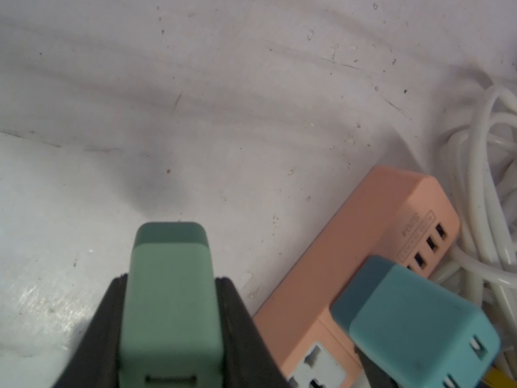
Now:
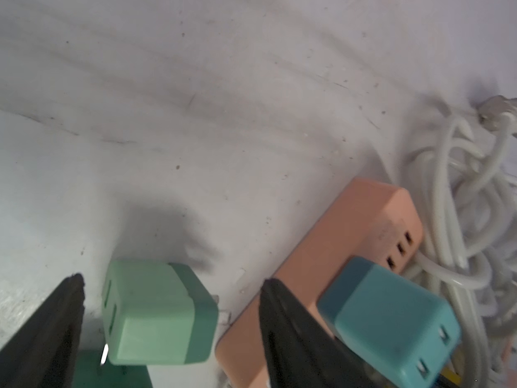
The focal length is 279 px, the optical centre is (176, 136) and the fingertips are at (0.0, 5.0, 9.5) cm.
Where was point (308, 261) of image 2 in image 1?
[321, 263]
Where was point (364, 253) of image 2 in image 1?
[385, 252]
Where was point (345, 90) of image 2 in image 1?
[356, 70]
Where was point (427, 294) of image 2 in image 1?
[456, 300]
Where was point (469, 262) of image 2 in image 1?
out of view
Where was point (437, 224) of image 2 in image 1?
[475, 215]
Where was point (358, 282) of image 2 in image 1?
[375, 286]
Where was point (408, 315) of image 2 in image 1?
[433, 324]
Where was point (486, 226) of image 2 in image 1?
out of view
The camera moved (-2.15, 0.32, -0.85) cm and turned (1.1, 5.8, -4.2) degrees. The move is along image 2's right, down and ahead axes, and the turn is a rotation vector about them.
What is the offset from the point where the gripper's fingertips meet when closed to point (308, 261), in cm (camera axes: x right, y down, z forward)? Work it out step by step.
In image 1: (321, 263)
Lens distortion: small
Without the rotation = (321, 263) rotated by (-1.1, -5.8, 4.2) degrees = (279, 273)
Shift in x = 279 - 308 = -29 px
Pixels from centre = 279 - 176 = 103 px
Depth = (focal length * move right - pixels from centre * move ahead) / shift = (279 * (-2.15) - 103 * (-0.85)) / (-29) = (-599.85 - (-87.55)) / (-29) = -512.3 / (-29) = 17.7 cm
Right of the camera: about 8.4 cm
Down from the camera: about 7.5 cm
Offset = (right, down, depth) - fingertips = (8.4, 7.5, 17.7) - (0.0, 5.0, 9.5) = (8.4, 2.5, 8.2) cm
Between the fingers? no
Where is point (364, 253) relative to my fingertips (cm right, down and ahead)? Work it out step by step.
In image 1: (385, 252)
Lens distortion: small
Without the rotation = (385, 252) rotated by (-1.1, -5.8, 4.2) degrees = (337, 264)
Shift in x = 337 - 364 = -27 px
Pixels from centre = 337 - 176 = 161 px
Depth = (focal length * move right - pixels from centre * move ahead) / shift = (279 * (-2.15) - 161 * (-0.85)) / (-27) = (-599.85 - (-136.85)) / (-27) = -463 / (-27) = 17.1 cm
Right of the camera: about 11.6 cm
Down from the camera: about 6.8 cm
Offset = (right, down, depth) - fingertips = (11.6, 6.8, 17.1) - (0.0, 5.0, 9.5) = (11.6, 1.8, 7.6) cm
Between the fingers? no
